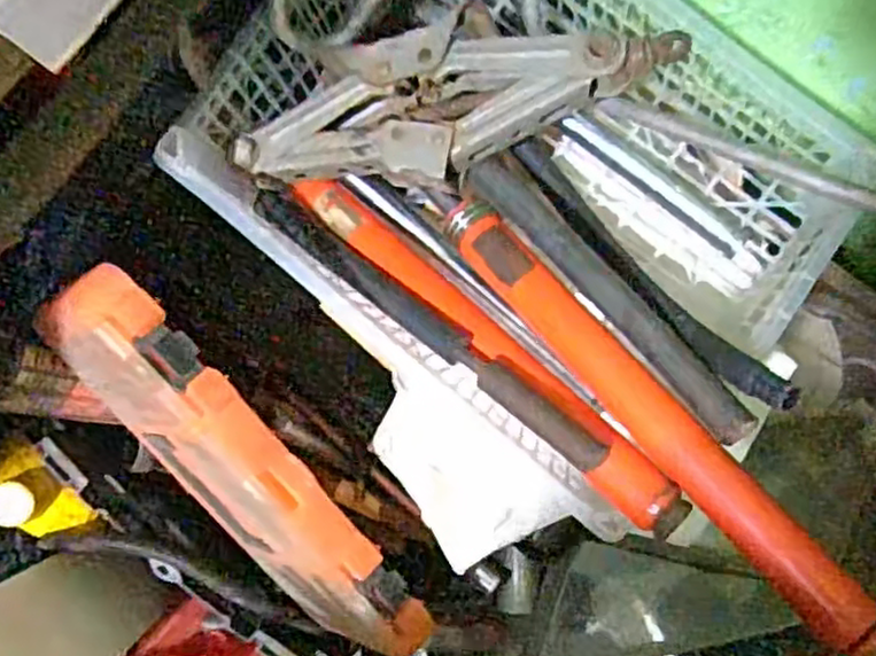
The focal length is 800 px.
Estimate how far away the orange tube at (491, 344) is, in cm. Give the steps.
Endpoints: (305, 180), (676, 527)
Physical span ≈ 36.2 cm
Apparent span = √((676 - 305)² + (527 - 180)²) = 508 px
Depth = focal length × physical span / apparent span = 800 × 36.2 / 508 = 57.0 cm
